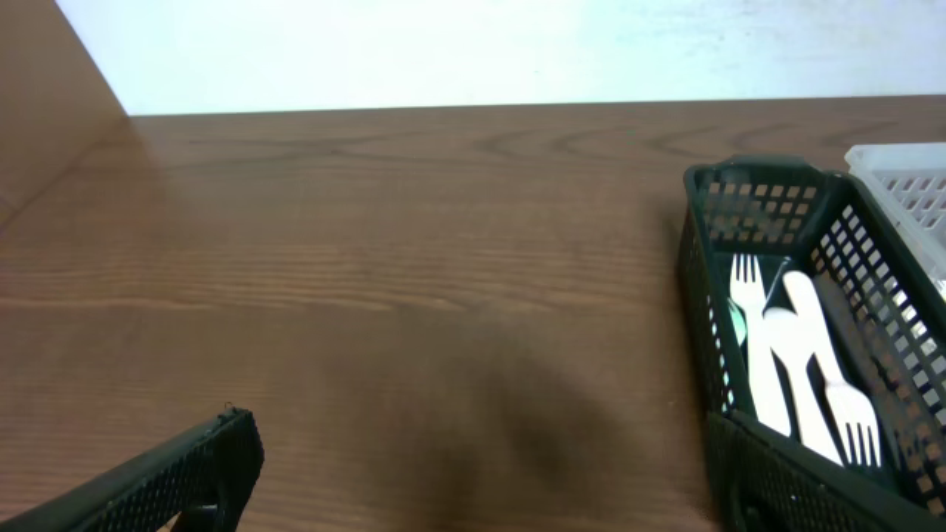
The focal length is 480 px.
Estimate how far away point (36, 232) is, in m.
0.51
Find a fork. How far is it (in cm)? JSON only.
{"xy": [852, 408], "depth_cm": 31.4}
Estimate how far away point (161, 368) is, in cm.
37.6
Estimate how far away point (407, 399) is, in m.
0.35
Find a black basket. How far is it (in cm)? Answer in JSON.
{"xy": [784, 212], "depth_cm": 38.9}
